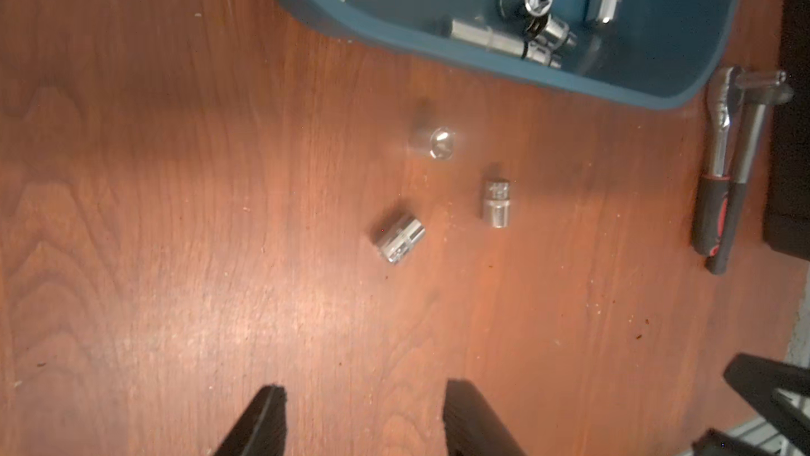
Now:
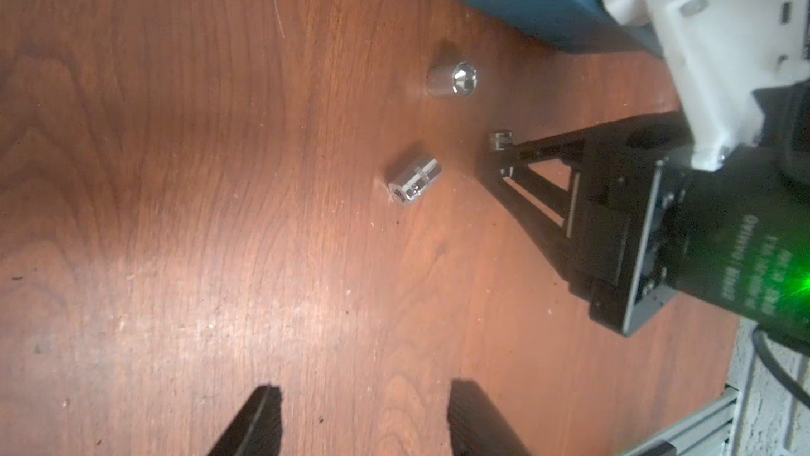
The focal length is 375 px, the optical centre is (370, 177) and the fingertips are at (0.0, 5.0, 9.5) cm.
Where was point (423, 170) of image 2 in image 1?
[405, 232]
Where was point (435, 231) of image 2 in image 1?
[426, 280]
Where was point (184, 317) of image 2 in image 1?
[186, 382]
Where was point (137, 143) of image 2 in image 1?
[132, 241]
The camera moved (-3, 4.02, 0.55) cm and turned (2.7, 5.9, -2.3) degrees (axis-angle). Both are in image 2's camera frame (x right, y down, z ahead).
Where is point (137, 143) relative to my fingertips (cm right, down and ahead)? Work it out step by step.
Match in image 1: (132, 241)
Lens distortion: small
Without the rotation = (132, 241) rotated by (-2.7, -5.9, 2.3) degrees = (68, 254)
Parallax in y = 254 − 143 = 111 px
Pixels from centre = 254 − 177 = 77 px
Depth = (focal length × move down − pixels from centre × move ahead) ÷ parallax = (375 × 4.02 − 77 × 0.55) ÷ 111 = (1507.5 − 42.35) ÷ 111 = 1465.15 ÷ 111 = 13.2 cm
Right of the camera = (x − centre x) × depth ÷ focal length = (137 − 370) × 13.2 ÷ 375 = -8.2 cm
Down from the camera = (y − centre y) × depth ÷ focal length = (143 − 177) × 13.2 ÷ 375 = -1.2 cm
From the fingertips = (right, down, depth) − fingertips = (-8.2, -1.2, 13.2) − (0.0, 5.0, 9.5) = (-8.2, -6.2, 3.7) cm
Between the fingers? no
